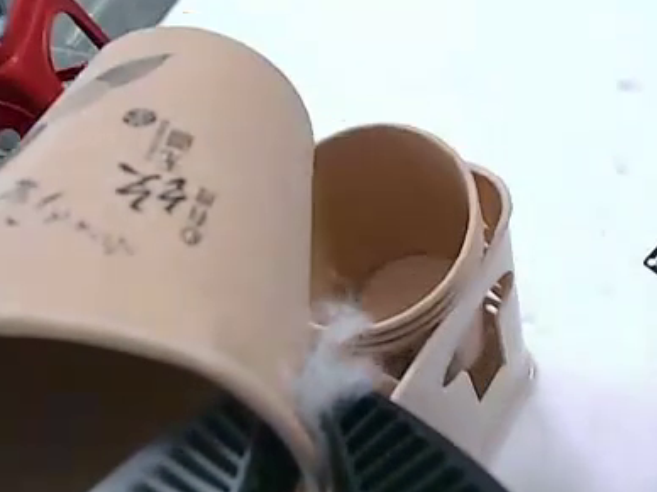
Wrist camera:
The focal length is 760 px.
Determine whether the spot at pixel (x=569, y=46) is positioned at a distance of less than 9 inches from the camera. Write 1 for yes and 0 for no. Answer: 0
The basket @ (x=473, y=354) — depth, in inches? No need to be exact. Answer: 11
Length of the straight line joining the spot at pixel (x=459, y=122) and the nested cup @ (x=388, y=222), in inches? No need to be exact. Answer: 7
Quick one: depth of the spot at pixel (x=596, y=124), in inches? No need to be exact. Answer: 17
